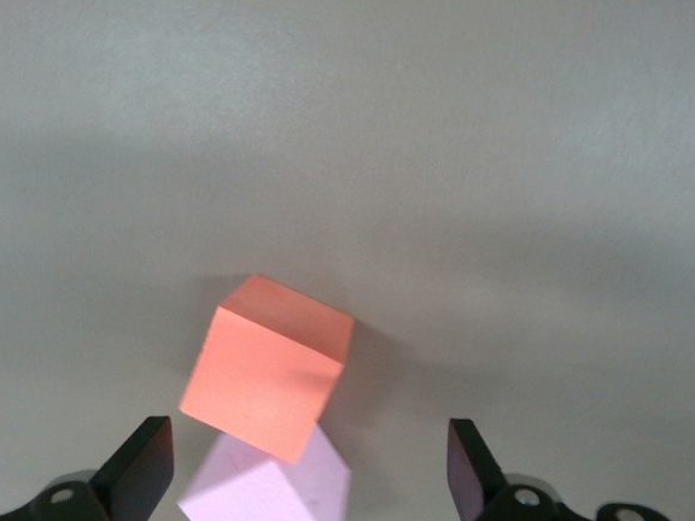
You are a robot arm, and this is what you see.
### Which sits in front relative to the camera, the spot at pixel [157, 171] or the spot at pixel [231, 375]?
spot at pixel [231, 375]

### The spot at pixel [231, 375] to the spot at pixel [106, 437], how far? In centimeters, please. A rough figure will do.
15

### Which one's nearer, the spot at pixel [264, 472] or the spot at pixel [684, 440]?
spot at pixel [264, 472]

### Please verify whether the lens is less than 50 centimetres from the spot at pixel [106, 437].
Yes

